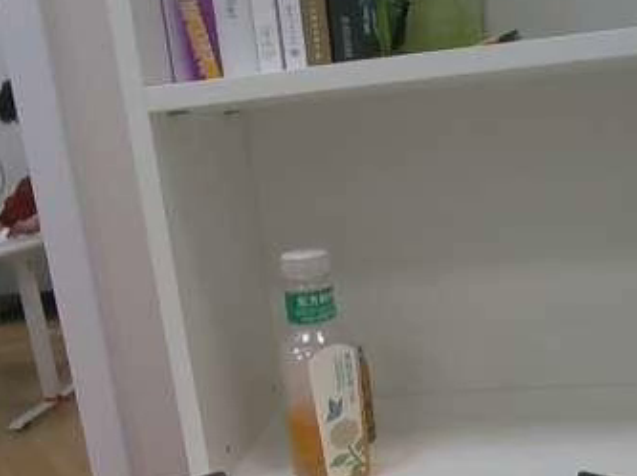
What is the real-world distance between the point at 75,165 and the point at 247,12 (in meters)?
0.354

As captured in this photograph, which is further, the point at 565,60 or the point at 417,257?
the point at 417,257

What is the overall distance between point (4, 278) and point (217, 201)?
493.4cm

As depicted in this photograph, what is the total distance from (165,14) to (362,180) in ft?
0.874

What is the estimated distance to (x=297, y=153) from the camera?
0.814m

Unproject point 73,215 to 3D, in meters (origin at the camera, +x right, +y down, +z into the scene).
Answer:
(-0.279, -0.024, 0.884)

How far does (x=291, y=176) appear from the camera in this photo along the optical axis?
82.0cm

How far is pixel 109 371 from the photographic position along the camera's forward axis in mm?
909

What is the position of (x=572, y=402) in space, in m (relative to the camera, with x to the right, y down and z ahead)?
(0.262, 0.169, 0.749)

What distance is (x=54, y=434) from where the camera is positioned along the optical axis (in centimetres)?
297.8

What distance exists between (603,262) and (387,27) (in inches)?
12.97

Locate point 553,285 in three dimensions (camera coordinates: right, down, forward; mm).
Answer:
(248, 51, 780)

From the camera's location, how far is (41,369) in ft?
10.817

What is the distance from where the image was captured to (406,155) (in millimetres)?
790

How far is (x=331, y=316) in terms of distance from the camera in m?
0.623

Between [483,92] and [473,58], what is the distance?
23.6 centimetres

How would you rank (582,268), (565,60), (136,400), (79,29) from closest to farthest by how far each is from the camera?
(565,60) → (582,268) → (79,29) → (136,400)

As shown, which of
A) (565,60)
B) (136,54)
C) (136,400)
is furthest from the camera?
(136,400)

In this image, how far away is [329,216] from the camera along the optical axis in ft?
2.685

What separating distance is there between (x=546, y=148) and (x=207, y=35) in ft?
1.150

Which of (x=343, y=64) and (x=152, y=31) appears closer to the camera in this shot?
(x=343, y=64)

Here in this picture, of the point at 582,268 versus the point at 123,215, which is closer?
the point at 582,268

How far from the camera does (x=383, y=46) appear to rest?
65.8cm
